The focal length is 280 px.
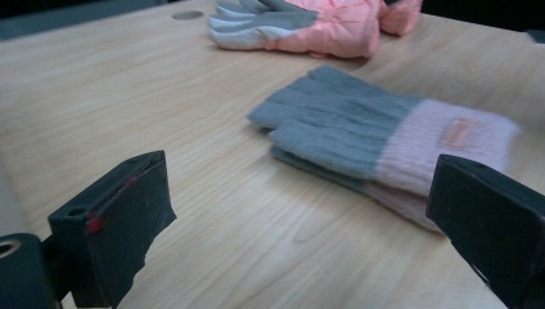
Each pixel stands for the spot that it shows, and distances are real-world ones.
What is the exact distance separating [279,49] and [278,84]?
0.084 m

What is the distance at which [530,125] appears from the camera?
0.213 metres

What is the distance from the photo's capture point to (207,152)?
7.71 inches

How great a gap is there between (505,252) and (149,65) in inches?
13.06

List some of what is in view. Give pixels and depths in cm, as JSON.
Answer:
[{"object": "glove", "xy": [360, 129], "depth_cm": 17.2}]

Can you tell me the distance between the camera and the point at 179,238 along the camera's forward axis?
145 mm

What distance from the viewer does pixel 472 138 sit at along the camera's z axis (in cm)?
14.4

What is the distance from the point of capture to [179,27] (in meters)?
0.400

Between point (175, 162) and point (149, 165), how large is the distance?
4.32 inches

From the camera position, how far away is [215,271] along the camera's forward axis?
132 mm

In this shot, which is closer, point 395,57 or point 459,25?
point 395,57

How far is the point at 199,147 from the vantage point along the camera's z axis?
200mm

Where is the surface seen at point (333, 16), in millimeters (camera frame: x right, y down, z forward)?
(64, -146, 292)

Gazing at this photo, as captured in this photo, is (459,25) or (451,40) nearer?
(451,40)

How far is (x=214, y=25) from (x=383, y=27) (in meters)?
0.212

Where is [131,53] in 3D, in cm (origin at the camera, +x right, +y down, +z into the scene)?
(-16.9, -12.2, 33.3)

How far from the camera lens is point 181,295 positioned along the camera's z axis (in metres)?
0.124
